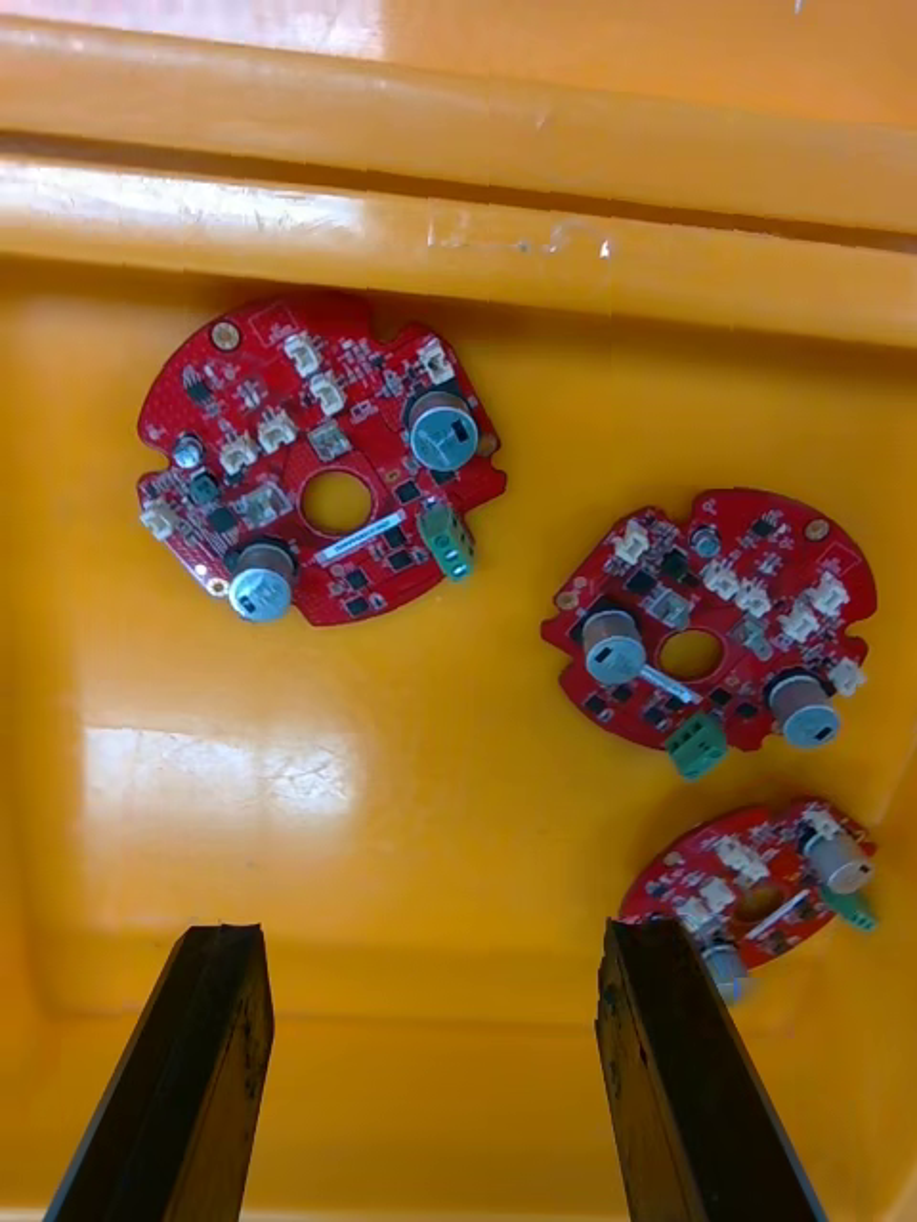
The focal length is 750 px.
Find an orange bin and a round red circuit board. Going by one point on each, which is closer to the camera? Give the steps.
Orange bin: at (663, 252), depth: about 12.6 cm
Round red circuit board: at (774, 587), depth: about 20.7 cm
Compare the depths: 12.6 < 20.7
Closer: orange bin
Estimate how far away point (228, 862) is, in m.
0.261
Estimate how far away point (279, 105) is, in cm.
11.6
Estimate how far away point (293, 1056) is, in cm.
28.4
